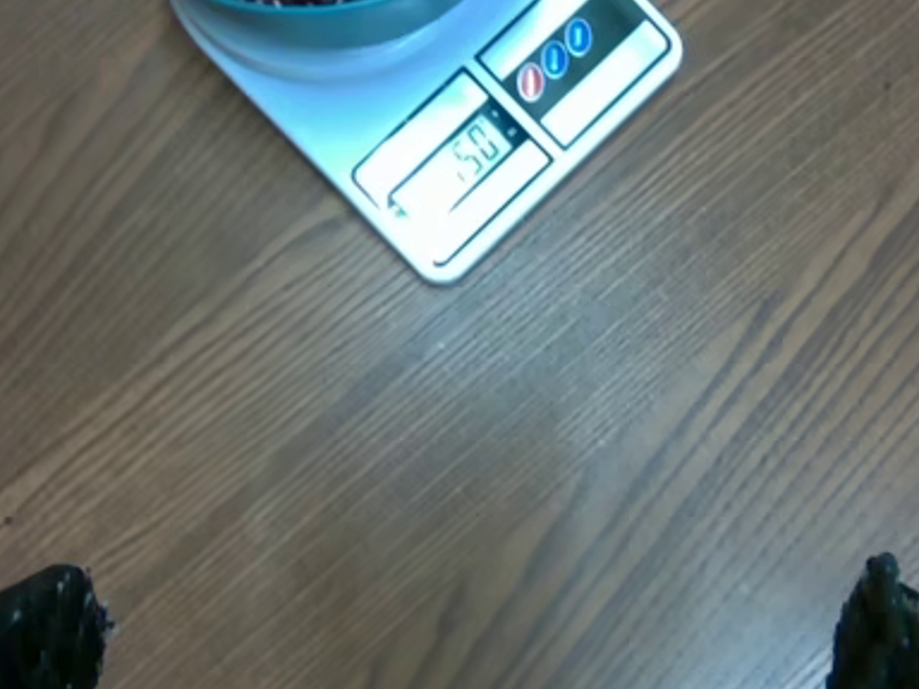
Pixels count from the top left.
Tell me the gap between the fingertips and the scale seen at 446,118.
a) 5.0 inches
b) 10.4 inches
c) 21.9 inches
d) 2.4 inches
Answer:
b) 10.4 inches
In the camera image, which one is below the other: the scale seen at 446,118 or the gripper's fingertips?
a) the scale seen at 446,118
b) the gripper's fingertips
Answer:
b) the gripper's fingertips
